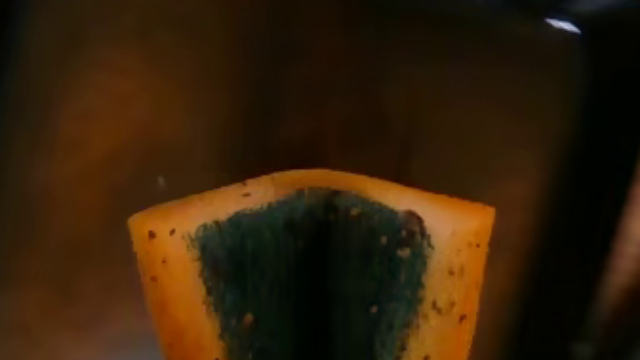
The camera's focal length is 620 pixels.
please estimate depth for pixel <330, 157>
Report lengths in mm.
Pixel <330, 157> sits about 194 millimetres away.

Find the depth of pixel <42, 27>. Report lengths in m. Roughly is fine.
It's about 0.19 metres away.

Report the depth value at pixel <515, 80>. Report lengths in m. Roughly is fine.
0.20 metres from the camera.

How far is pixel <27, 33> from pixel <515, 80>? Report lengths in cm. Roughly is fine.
Around 15 centimetres.

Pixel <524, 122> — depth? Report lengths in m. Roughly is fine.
Estimated at 0.20 metres.

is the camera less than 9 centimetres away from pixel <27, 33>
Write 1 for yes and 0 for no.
0

